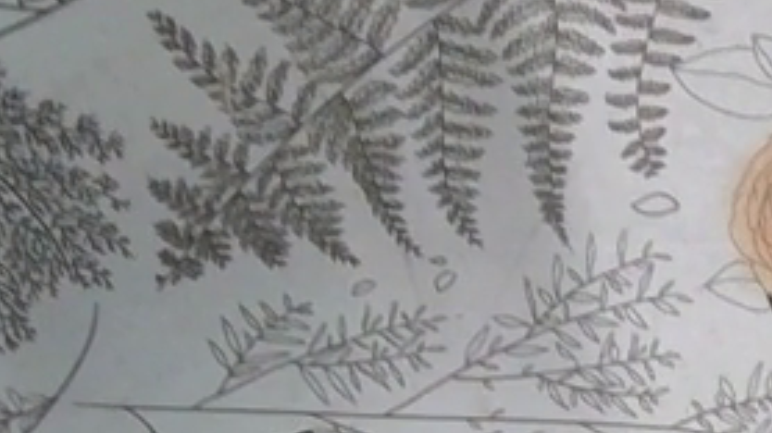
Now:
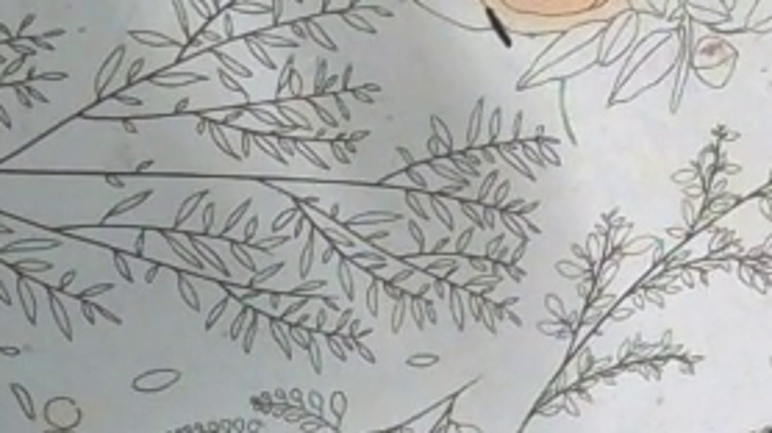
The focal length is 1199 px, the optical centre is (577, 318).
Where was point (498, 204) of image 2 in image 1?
out of view
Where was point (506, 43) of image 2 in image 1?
out of view
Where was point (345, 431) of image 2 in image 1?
out of view
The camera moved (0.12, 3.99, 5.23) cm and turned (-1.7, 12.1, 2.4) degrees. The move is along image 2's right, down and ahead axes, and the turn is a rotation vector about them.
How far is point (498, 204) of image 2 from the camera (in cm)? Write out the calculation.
In image 1: out of view, so can't triangulate
Estimated depth: about 21.7 cm
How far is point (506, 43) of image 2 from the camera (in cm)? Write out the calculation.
In image 1: out of view, so can't triangulate
Estimated depth: about 20.8 cm
